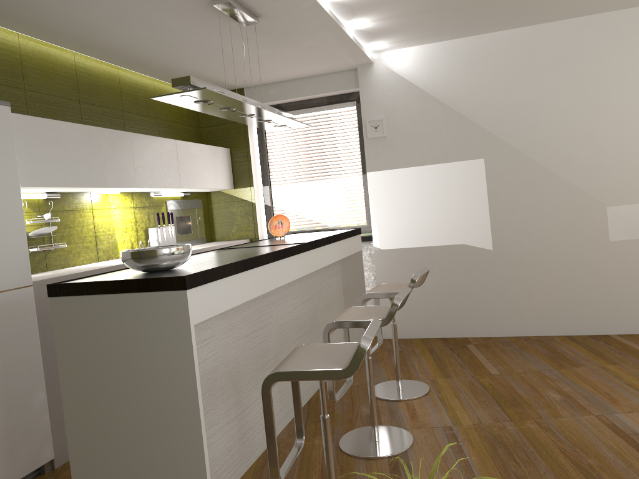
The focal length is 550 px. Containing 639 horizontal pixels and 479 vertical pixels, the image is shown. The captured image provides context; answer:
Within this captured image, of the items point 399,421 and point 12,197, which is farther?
point 399,421

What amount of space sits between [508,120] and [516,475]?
10.8ft

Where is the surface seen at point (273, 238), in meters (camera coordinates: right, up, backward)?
(-0.38, 0.01, -4.55)

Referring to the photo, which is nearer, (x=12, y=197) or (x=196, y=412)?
(x=196, y=412)

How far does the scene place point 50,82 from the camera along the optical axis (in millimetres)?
3964

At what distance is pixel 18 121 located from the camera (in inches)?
128

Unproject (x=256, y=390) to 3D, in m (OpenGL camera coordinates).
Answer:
(-0.35, -0.85, -3.11)

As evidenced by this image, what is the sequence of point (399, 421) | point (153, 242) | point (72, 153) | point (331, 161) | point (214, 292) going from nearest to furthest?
point (214, 292) → point (399, 421) → point (72, 153) → point (153, 242) → point (331, 161)

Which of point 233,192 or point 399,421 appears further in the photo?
point 233,192

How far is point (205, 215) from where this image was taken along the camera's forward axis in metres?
5.96

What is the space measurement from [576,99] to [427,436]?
10.7 ft

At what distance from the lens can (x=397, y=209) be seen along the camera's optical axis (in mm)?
5311

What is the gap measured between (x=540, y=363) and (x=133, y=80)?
4.14 meters

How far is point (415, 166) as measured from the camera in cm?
523

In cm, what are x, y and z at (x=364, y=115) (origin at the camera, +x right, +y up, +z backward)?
(43, 119, -533)

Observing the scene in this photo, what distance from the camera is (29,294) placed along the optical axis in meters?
3.07

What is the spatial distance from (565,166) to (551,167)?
111 millimetres

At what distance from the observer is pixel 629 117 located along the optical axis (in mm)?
4662

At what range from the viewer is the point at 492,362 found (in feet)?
14.3

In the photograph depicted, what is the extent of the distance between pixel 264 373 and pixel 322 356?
42.0 inches

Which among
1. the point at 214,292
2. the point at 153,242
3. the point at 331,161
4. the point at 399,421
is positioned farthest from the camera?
the point at 331,161

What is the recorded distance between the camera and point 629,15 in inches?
181

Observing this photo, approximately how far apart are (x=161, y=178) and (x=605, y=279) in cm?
391
